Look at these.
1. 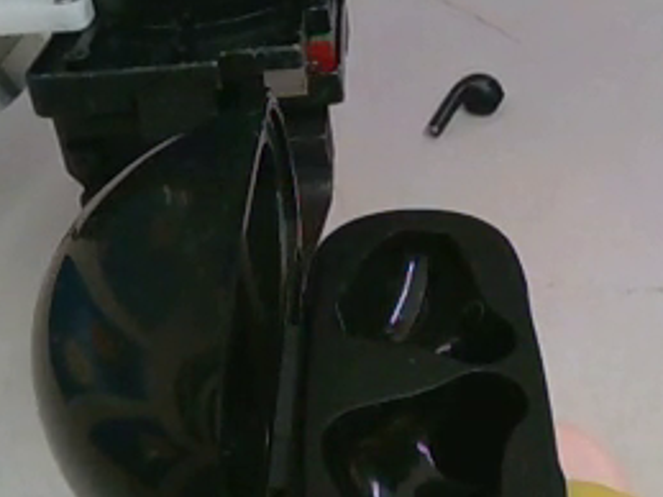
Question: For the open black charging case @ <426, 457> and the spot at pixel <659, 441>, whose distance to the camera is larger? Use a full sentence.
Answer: Between the open black charging case @ <426, 457> and the spot at pixel <659, 441>, the greater distance from the camera belongs to the spot at pixel <659, 441>.

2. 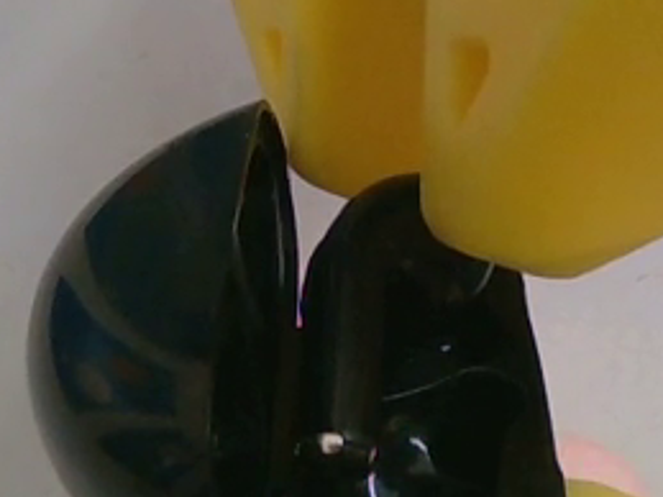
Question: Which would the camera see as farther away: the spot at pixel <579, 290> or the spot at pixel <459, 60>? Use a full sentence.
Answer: Of the spot at pixel <579, 290> and the spot at pixel <459, 60>, the more remote from the camera is the spot at pixel <579, 290>.

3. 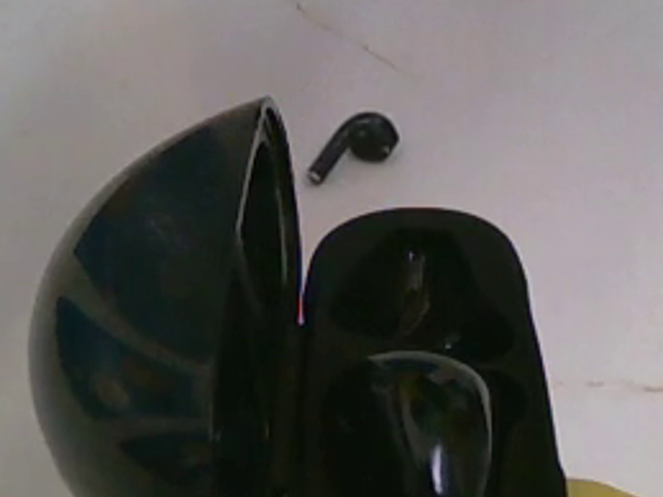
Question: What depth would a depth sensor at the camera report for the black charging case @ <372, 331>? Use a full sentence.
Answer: Measured from the camera, the black charging case @ <372, 331> is 8.5 cm away.

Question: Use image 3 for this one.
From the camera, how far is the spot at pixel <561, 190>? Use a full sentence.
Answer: As far as I can tell, the spot at pixel <561, 190> is 31.3 cm from the camera.

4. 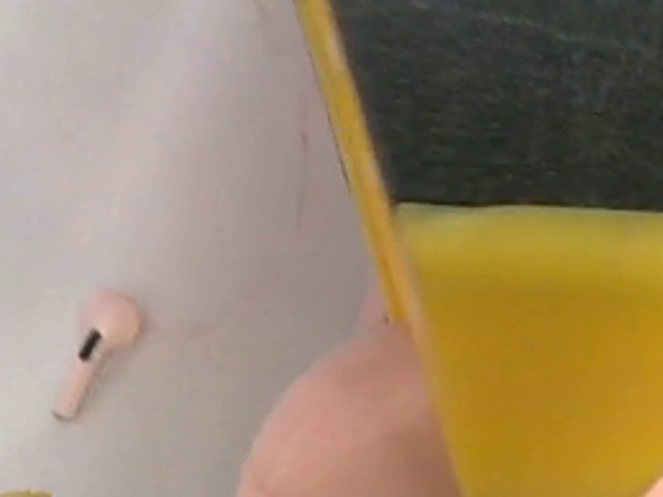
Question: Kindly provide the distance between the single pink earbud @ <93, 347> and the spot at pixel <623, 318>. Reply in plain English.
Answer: Straight-line distance, the single pink earbud @ <93, 347> to the spot at pixel <623, 318>: 19.4 cm.

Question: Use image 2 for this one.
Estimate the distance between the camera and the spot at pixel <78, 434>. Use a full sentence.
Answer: The estimated depth of the spot at pixel <78, 434> from the camera is 7.1 cm.

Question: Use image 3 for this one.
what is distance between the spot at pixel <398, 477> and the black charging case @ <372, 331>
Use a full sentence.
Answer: The distance of the spot at pixel <398, 477> from the black charging case @ <372, 331> is about 1.8 cm.

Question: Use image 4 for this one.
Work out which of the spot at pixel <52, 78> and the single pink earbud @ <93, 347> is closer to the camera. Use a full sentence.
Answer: For the spot at pixel <52, 78> versus the single pink earbud @ <93, 347>, closer to the camera is the single pink earbud @ <93, 347>.

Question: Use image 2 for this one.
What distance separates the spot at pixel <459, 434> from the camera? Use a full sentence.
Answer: Looking through the camera, the spot at pixel <459, 434> is about 8.5 cm away.

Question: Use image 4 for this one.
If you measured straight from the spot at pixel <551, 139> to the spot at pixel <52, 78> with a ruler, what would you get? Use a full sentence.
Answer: The straight-line distance between the spot at pixel <551, 139> and the spot at pixel <52, 78> is 26.4 cm.

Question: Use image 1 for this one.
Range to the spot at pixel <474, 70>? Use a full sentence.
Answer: In camera coordinates, the spot at pixel <474, 70> has a depth of 39.6 cm.

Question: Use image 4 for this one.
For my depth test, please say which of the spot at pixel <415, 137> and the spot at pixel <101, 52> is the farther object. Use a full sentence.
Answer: Of the spot at pixel <415, 137> and the spot at pixel <101, 52>, the more distant from the viewpoint is the spot at pixel <101, 52>.

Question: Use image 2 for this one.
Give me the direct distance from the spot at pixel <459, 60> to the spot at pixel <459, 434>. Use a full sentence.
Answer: The distance from the spot at pixel <459, 60> to the spot at pixel <459, 434> is 3.3 cm.

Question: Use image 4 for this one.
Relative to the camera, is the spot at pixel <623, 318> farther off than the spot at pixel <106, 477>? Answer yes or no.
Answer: no

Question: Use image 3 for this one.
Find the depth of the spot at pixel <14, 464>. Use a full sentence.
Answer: As far as I can tell, the spot at pixel <14, 464> is 24.7 cm from the camera.

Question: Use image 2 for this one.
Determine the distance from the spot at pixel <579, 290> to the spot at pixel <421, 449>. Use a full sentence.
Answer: The actual distance between the spot at pixel <579, 290> and the spot at pixel <421, 449> is close to 20.1 cm.

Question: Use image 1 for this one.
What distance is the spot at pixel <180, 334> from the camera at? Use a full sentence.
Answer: The spot at pixel <180, 334> has a depth from the camera of 7.1 cm.

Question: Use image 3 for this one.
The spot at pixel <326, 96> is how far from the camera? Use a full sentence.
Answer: The spot at pixel <326, 96> appears at a camera distance of 34.5 cm.

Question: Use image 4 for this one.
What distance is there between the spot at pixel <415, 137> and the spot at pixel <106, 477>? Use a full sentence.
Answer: From the spot at pixel <415, 137> to the spot at pixel <106, 477> it is 19.9 cm.

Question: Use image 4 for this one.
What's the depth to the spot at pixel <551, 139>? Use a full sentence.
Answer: The distance between the lens and the spot at pixel <551, 139> is 7.1 cm.

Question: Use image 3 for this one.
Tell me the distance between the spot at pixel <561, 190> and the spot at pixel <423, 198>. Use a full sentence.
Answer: distance from the spot at pixel <561, 190> to the spot at pixel <423, 198> is roughly 4.4 cm

